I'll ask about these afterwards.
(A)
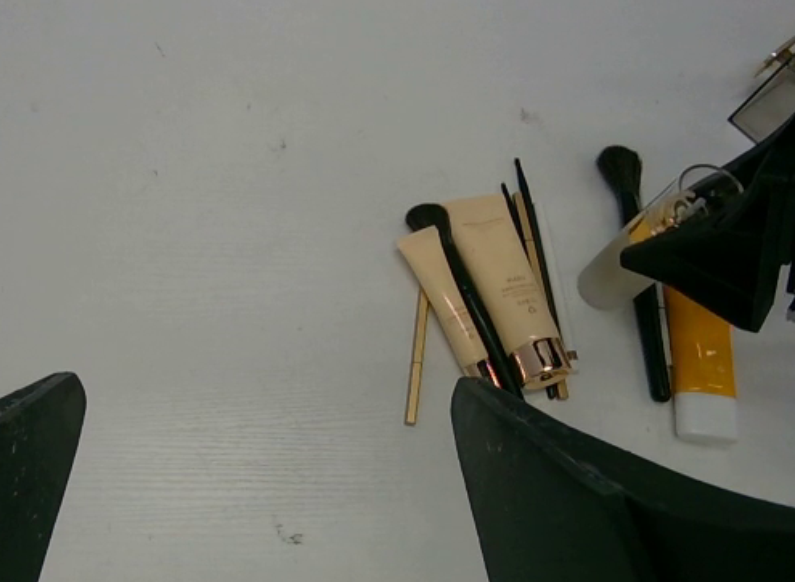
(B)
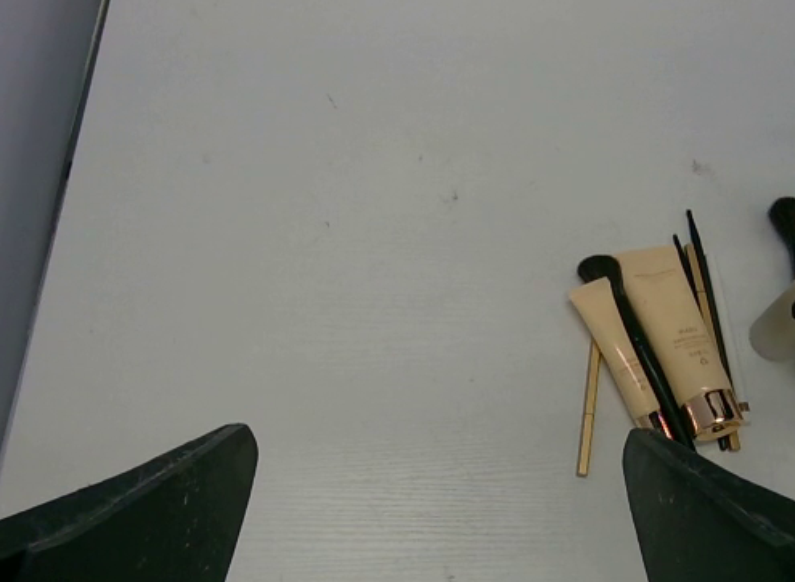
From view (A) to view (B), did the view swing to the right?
no
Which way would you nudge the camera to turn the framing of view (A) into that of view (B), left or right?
left
